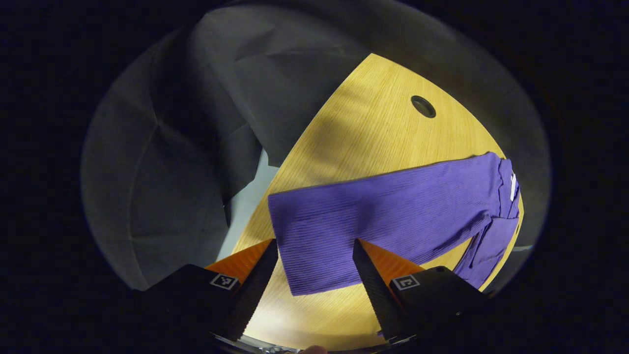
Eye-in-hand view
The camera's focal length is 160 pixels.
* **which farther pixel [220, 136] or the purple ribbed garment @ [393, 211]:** Pixel [220, 136]
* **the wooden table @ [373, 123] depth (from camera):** 7.6 in
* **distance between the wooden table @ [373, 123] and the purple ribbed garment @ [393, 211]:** 5.3 in
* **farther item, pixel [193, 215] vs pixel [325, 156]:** Pixel [193, 215]
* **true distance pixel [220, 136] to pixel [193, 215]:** 14.3 in
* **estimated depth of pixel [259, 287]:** 3.4 in
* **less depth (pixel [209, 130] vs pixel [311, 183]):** Pixel [311, 183]
